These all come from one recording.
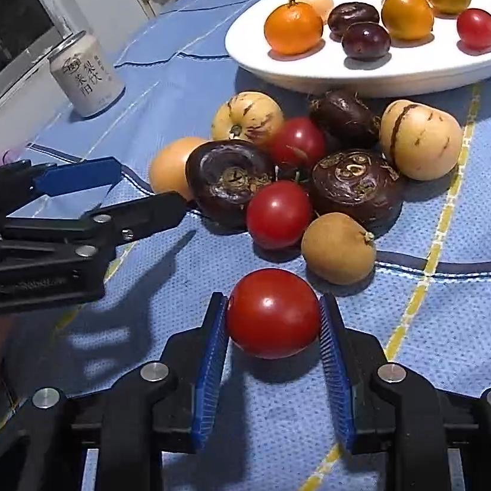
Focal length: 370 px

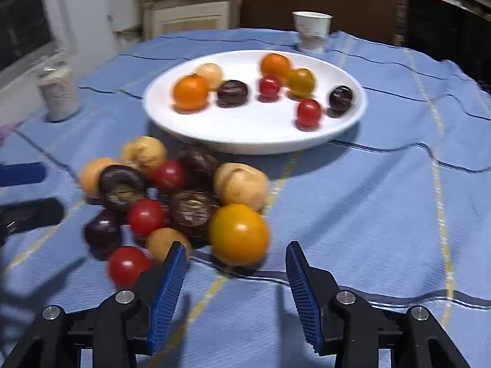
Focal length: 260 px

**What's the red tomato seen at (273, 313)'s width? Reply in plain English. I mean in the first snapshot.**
The breadth of the red tomato seen at (273, 313) is about 3.0 centimeters.

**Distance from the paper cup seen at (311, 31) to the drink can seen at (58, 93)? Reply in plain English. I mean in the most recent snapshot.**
Measured point to point, the drink can seen at (58, 93) and the paper cup seen at (311, 31) are 46.6 centimeters apart.

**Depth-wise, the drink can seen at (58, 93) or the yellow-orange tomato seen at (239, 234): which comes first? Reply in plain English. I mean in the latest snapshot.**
Comparing the drink can seen at (58, 93) with the yellow-orange tomato seen at (239, 234), the nearer to the camera is the yellow-orange tomato.

